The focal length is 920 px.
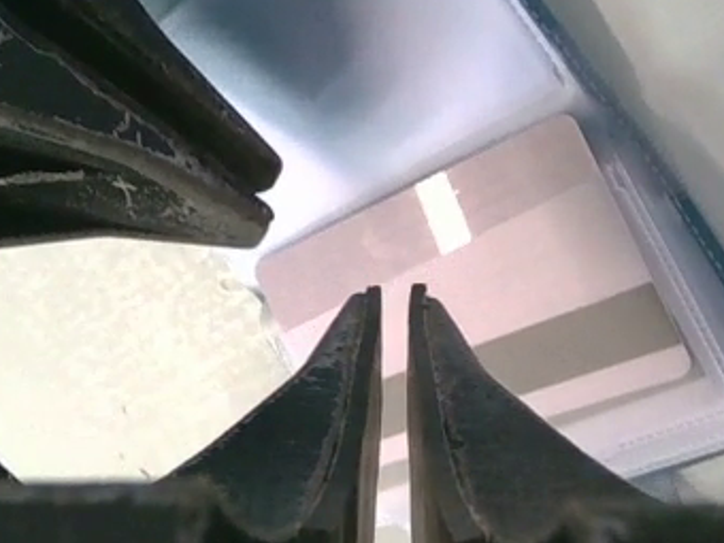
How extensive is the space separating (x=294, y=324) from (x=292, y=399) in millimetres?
114

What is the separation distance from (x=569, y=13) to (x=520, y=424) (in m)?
0.101

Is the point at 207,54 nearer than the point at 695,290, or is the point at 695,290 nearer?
the point at 695,290

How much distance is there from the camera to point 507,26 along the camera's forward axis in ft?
0.542

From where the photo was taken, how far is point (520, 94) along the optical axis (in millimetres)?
170

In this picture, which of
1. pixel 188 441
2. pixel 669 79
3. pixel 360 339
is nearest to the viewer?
pixel 360 339

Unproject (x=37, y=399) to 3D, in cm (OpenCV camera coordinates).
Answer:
(-10.0, 3.9, 29.0)

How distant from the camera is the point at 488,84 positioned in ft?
0.560

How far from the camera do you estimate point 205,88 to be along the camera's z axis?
0.520 feet

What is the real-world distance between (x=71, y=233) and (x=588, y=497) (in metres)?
0.121

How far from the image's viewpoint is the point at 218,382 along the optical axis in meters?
0.256

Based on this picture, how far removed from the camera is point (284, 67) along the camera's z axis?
184 mm

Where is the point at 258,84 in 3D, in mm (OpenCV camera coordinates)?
(-21, -39, 188)

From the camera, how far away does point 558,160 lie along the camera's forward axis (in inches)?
6.68

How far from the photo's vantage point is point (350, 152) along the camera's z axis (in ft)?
0.615

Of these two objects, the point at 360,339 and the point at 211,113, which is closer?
the point at 360,339

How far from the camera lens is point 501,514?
0.222ft

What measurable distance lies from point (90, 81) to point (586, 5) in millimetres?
89

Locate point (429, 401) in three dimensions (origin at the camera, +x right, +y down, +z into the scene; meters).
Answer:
(0.007, 0.013, 0.097)

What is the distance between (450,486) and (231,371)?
0.183m

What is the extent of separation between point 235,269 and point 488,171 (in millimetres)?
78

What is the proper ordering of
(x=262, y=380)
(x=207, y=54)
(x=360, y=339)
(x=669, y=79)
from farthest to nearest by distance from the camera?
(x=262, y=380) > (x=207, y=54) > (x=669, y=79) > (x=360, y=339)

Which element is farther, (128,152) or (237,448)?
(128,152)
